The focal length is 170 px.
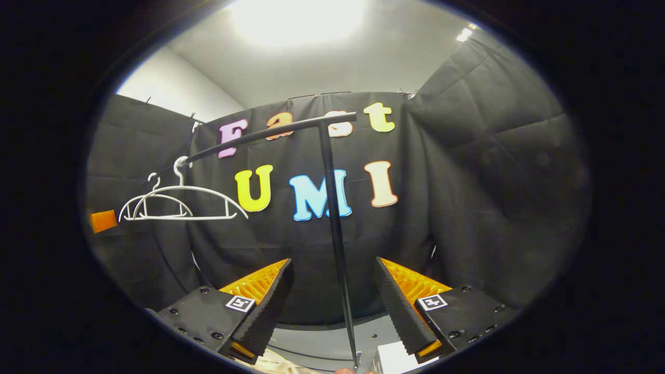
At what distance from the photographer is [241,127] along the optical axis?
1024mm

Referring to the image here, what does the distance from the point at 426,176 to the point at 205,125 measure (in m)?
1.78

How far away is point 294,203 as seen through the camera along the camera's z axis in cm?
93.3

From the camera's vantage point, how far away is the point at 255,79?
178.5 cm

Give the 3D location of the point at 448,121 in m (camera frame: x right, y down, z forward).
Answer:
(0.520, -0.358, 0.550)

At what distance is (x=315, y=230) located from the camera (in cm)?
91.2

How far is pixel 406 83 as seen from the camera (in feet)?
6.68

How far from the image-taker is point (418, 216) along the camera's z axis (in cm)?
85.4

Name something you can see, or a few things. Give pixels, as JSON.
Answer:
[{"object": "cream clothes", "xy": [278, 362]}]

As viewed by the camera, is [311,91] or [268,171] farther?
[311,91]

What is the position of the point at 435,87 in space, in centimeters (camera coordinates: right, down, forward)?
(52.4, -60.7, 56.5)

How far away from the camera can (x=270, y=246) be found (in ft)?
2.91

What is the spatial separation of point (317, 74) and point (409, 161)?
7.225ft

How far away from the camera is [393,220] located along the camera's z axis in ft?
2.98

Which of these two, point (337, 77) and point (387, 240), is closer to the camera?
point (387, 240)

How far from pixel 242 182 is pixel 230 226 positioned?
33.2cm

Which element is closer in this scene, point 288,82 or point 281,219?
point 281,219

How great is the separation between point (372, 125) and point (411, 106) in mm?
328
